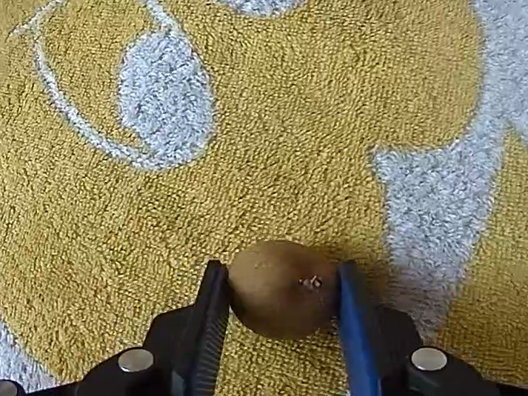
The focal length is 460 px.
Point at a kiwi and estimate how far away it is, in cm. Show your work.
Position in the image: (281, 283)
Opposite edges: (230, 289), (335, 289)
Size in the image = 335 - 230 = 105 px
Physical size ≈ 2.7 cm
Distance = focal length · physical size / size in the image = 460 · 2.7 / 105 = 11.8 cm
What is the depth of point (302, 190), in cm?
13.9
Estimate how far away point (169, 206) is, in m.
0.145
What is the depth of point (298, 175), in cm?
14.1
